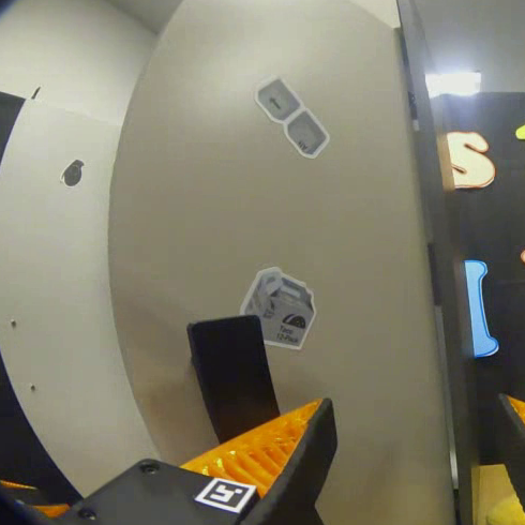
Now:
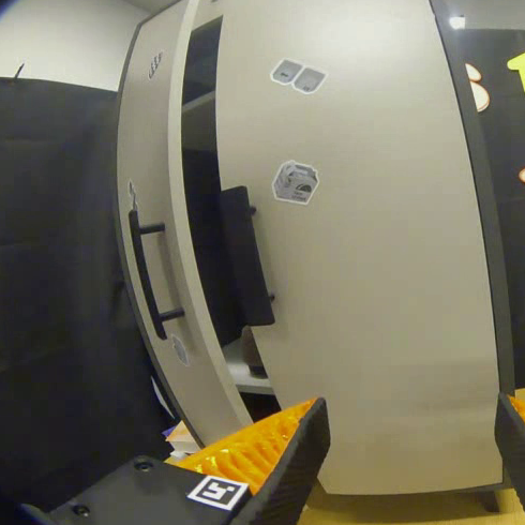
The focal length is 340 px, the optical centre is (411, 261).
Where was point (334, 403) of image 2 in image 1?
hidden
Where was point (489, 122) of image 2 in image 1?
[492, 198]
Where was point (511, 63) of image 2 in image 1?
[520, 132]
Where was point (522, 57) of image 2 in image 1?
out of view
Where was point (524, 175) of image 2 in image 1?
out of view
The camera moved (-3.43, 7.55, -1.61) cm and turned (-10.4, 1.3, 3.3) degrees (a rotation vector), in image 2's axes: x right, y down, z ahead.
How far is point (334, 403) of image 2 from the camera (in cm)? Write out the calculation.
Same point in image 1: hidden, so can't triangulate
Depth ≈ 30.1 cm
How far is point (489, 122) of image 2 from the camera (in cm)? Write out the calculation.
Same point in image 1: (492, 198)
Lens distortion: too large to triangulate
Depth ≈ 93.3 cm
